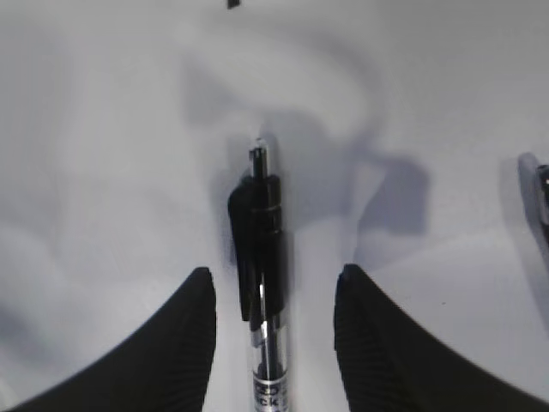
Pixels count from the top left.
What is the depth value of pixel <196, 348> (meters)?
0.094 meters from the camera.
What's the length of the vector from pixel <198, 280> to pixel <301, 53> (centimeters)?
That's roughly 6.7 centimeters.
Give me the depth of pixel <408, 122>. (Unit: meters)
Looks like 0.120 meters.
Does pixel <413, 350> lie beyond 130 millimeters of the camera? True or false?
false
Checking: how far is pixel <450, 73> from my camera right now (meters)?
0.115 meters from the camera.
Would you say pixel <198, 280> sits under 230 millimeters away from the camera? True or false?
true
